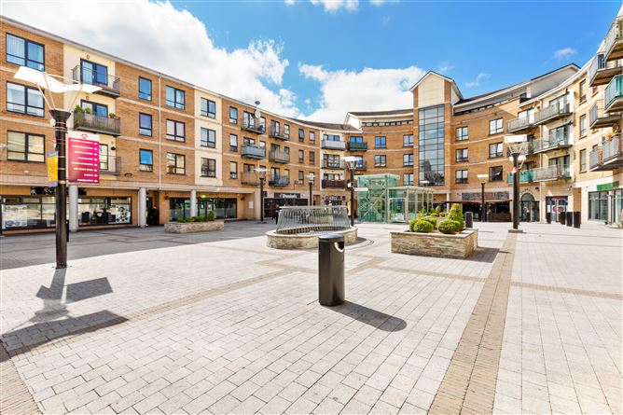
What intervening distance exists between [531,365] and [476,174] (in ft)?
123

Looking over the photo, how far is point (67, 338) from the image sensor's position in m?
4.00

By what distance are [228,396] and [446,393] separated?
2.10 meters

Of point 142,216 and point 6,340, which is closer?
point 6,340

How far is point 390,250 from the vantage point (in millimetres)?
11016

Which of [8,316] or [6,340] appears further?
[8,316]

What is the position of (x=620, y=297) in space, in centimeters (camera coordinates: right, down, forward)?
(593, 174, 554)

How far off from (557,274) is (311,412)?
792 cm

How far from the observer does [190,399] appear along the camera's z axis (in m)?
2.72

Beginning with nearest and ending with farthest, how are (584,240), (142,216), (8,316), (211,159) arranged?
1. (8,316)
2. (584,240)
3. (142,216)
4. (211,159)

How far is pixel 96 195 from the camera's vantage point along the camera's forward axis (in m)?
22.0

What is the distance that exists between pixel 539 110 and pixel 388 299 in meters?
33.1

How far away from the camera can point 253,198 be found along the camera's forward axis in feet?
110

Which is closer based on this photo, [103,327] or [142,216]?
[103,327]

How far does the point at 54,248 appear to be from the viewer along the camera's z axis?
12469 mm

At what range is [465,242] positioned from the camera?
9461 mm

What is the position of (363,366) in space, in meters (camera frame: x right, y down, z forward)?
(0.58, 1.79, 3.25)

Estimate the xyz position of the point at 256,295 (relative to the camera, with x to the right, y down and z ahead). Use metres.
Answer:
(-1.10, 1.76, 5.80)

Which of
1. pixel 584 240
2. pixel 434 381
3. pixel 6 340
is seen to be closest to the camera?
pixel 434 381

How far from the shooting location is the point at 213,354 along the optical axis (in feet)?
11.5

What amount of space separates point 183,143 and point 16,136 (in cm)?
1090

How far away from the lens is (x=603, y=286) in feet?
20.6

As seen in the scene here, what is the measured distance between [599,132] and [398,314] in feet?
89.1
